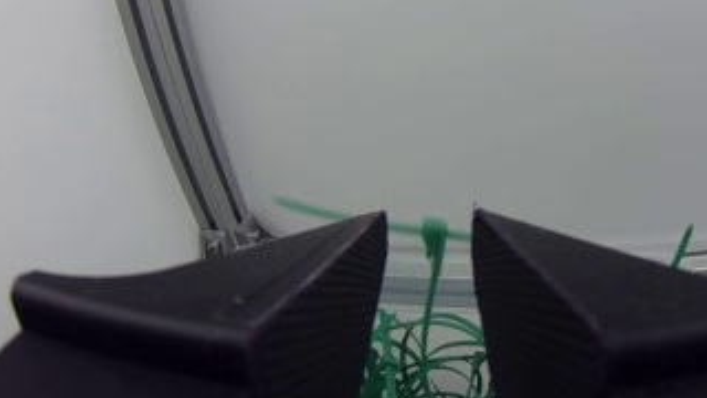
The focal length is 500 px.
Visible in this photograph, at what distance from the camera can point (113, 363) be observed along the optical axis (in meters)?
0.045

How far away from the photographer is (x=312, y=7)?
1.202 feet

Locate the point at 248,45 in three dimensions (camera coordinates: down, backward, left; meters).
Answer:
(-0.126, -0.404, 0.091)

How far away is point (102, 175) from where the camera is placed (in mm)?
366

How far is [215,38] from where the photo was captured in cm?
41.0

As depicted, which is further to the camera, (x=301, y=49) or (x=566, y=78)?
(x=301, y=49)

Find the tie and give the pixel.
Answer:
[436, 237]

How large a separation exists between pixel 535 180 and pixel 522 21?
0.145m

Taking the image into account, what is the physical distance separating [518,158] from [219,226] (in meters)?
0.294

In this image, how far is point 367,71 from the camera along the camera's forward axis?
1.276 ft

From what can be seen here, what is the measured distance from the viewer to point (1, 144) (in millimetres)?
271

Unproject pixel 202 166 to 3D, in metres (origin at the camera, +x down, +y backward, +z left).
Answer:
(-0.025, -0.450, 0.140)

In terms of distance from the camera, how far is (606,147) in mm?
371

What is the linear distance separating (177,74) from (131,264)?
167mm

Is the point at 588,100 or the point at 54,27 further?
the point at 588,100

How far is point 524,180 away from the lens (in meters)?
0.414

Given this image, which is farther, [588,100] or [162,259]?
[162,259]

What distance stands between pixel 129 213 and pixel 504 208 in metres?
0.328
